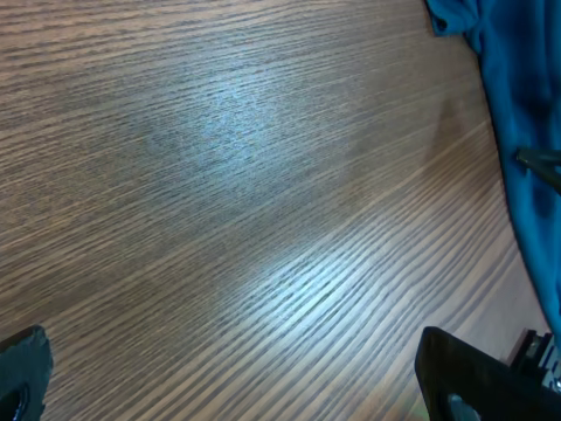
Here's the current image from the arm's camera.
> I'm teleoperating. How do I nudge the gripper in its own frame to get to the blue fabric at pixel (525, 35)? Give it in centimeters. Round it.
right by 25, up by 7, forward by 29
